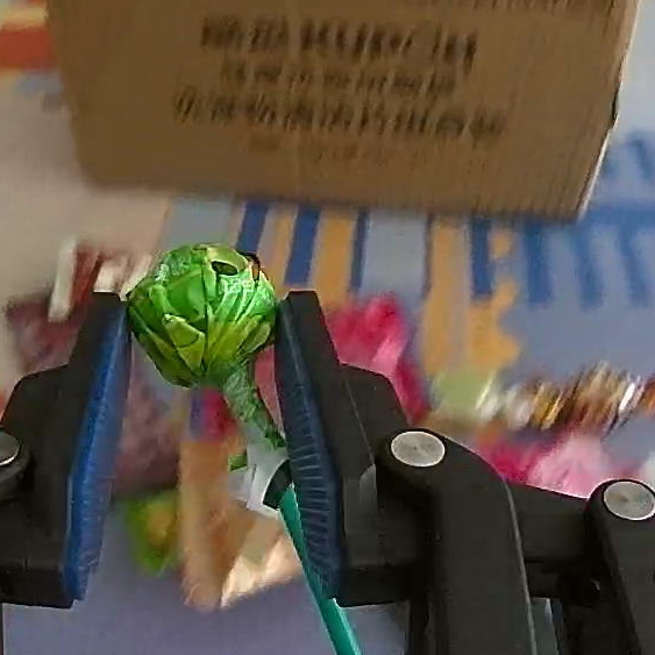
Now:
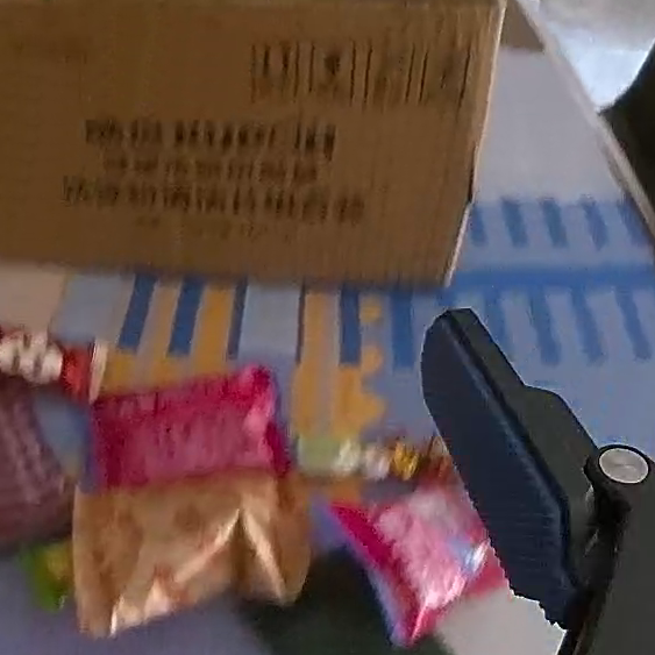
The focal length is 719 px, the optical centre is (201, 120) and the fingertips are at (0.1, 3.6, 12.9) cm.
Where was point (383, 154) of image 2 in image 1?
[527, 65]
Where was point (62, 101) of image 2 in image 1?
[178, 0]
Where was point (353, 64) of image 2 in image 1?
out of view
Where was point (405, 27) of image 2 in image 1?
out of view
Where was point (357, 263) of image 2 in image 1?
[490, 190]
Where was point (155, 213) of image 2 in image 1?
[273, 130]
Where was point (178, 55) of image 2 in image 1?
out of view
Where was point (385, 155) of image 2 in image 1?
[529, 66]
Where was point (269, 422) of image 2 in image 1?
[400, 361]
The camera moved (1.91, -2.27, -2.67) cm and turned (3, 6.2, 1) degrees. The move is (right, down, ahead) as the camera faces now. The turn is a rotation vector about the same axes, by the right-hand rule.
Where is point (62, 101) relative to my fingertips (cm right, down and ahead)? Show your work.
Match in image 1: (178, 0)
Lens distortion: small
Corrected for the turn = (178, 0) rotated by (-3, -6.2, -1) degrees = (98, 39)
Disparity in y = 39 - 101 = -62 px
Pixels from centre = 39 - 120 = -81 px
Depth = (focal length · move down - pixels from centre · move ahead) / disparity = (719 · (-2.27) - (-81) · (-2.67)) / (-62) = (-1632.13 - 216.27) / (-62) = -1848.4 / (-62) = 29.8 cm
Right of the camera = (x - centre x) · depth / focal length = (62 - 201) · 29.8 / 719 = -5.8 cm
Down from the camera = (y - centre y) · depth / focal length = (101 - 120) · 29.8 / 719 = -0.8 cm
From the fingertips = (right, down, depth) - fingertips = (-5.8, -0.8, 29.8) - (0.1, 3.6, 12.9) = (-5.9, -4.4, 16.9) cm
Between the fingers? no
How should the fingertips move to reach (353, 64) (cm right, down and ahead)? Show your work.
Match in image 1: out of view, so can't triangulate
Depth ≈ 26.3 cm
Right of the camera = (x - centre x) · depth / focal length = (353 - 201) · 26.3 / 719 = 5.6 cm
Down from the camera = (y - centre y) · depth / focal length = (64 - 120) · 26.3 / 719 = -2.0 cm
From the fingertips = (right, down, depth) - fingertips = (5.6, -2.0, 26.3) - (0.1, 3.6, 12.9) = (5.5, -5.6, 13.4) cm
Between the fingers? no
